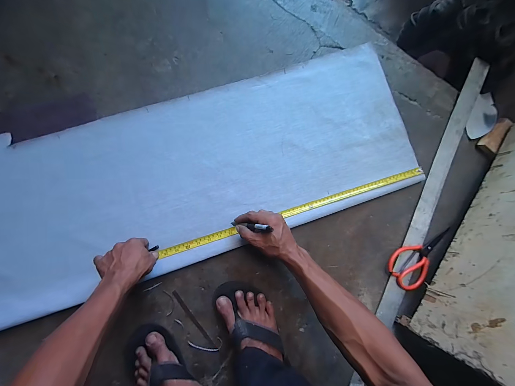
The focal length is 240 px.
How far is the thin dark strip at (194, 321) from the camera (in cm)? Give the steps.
Opposite edges: (172, 291), (213, 346)
Actual size ≈ 15.7 cm
Size in the image = √((213 − 172)² + (346 − 291)²) = 69 px
Depth = focal length × actual size ÷ size in the image = 240 × 15.7 ÷ 69 = 54.6 cm
